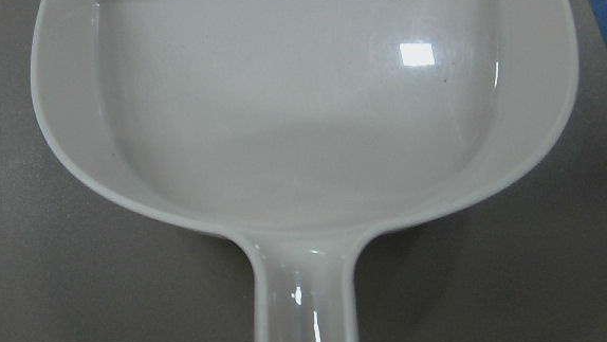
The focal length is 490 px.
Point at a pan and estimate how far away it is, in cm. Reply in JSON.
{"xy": [300, 88], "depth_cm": 25.0}
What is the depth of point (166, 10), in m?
0.27
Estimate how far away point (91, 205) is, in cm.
25.7
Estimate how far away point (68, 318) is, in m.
0.24
